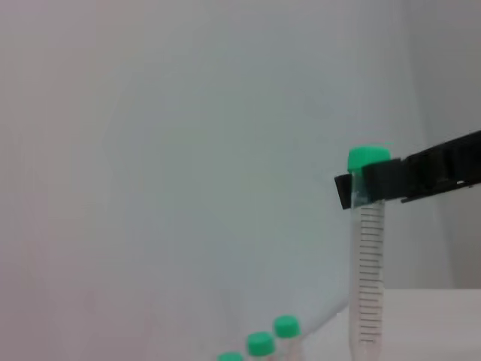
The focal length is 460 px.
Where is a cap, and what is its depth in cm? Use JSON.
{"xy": [286, 325], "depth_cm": 36.3}
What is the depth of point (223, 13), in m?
0.565
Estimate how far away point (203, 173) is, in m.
0.514
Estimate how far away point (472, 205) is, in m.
0.871
